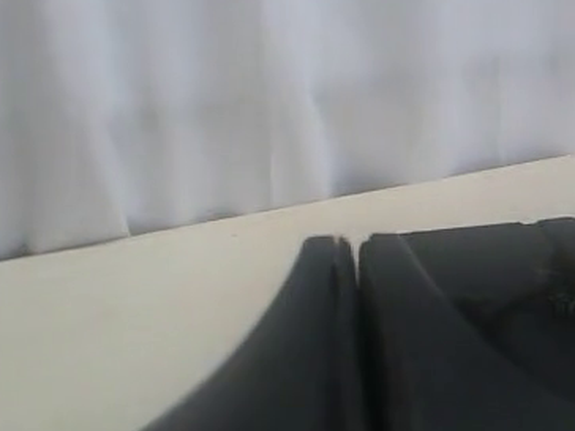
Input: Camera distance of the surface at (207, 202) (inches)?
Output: Approximately 27.7 inches.
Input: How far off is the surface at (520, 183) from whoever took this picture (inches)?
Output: Roughly 29.0 inches from the viewpoint.
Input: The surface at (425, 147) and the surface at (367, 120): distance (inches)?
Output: Close to 2.8 inches.
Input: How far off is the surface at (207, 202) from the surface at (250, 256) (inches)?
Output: About 3.3 inches.
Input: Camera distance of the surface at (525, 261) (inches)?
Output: Its depth is about 18.2 inches.
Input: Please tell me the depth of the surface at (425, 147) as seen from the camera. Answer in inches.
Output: The camera is 29.5 inches from the surface at (425, 147).
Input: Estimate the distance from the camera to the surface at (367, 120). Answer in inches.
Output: It's 28.3 inches away.
